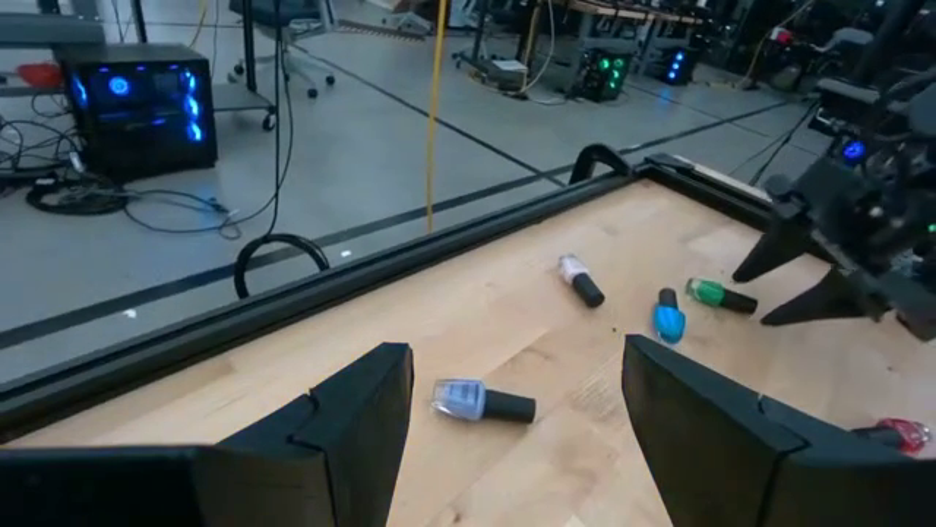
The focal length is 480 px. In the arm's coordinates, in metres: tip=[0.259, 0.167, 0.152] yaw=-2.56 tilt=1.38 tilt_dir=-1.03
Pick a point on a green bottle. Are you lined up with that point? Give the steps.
Green bottle: at (718, 296)
Going straight down, the gripper lands: below the picture
Offset right in the picture ≈ 0.249 m
Offset up in the picture ≈ 0.280 m
Picture right, in the arm's axes = (cos(yaw), sin(yaw)) = (cos(-2.56), sin(-2.56)) = (-0.836, -0.549)
Picture up, in the arm's axes = (-sin(yaw), cos(yaw)) = (0.549, -0.836)
Move = offset right * picture right + offset up * picture up = 0.249 * (-0.836, -0.549) + 0.280 * (0.549, -0.836) = (-0.054, -0.371) m
Target = tip + move = (0.259, 0.167) + (-0.054, -0.371) = (0.205, -0.204) m
Distance to move = sqrt((-0.054)^2 + (-0.371)^2) = 0.375 m
Lined up (within 0.02 m)? 0.375 >= 0.02, so no
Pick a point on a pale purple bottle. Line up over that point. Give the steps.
Pale purple bottle: at (481, 401)
Going straight down, the gripper lands: below the picture
Offset right in the picture ≈ 0.024 m
Offset up in the picture ≈ 0.118 m
Picture right, in the arm's axes = (cos(yaw), sin(yaw)) = (cos(-2.56), sin(-2.56)) = (-0.836, -0.549)
Picture up, in the arm's axes = (-sin(yaw), cos(yaw)) = (0.549, -0.836)
Move = offset right * picture right + offset up * picture up = 0.024 * (-0.836, -0.549) + 0.118 * (0.549, -0.836) = (0.045, -0.112) m
Target = tip + move = (0.259, 0.167) + (0.045, -0.112) = (0.304, 0.055) m
Distance to move = sqrt(0.045^2 + (-0.112)^2) = 0.121 m
Lined up to begin with (within 0.02 m)? 0.121 >= 0.02, so no
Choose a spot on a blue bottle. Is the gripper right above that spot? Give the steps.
Blue bottle: at (670, 316)
Going straight down, the gripper lands: below the picture
Offset right in the picture ≈ 0.182 m
Offset up in the picture ≈ 0.230 m
Picture right, in the arm's axes = (cos(yaw), sin(yaw)) = (cos(-2.56), sin(-2.56)) = (-0.836, -0.549)
Picture up, in the arm's axes = (-sin(yaw), cos(yaw)) = (0.549, -0.836)
Move = offset right * picture right + offset up * picture up = 0.182 * (-0.836, -0.549) + 0.230 * (0.549, -0.836) = (-0.026, -0.292) m
Target = tip + move = (0.259, 0.167) + (-0.026, -0.292) = (0.233, -0.125) m
Distance to move = sqrt((-0.026)^2 + (-0.292)^2) = 0.293 m
Lined up (within 0.02 m)? 0.293 >= 0.02, so no
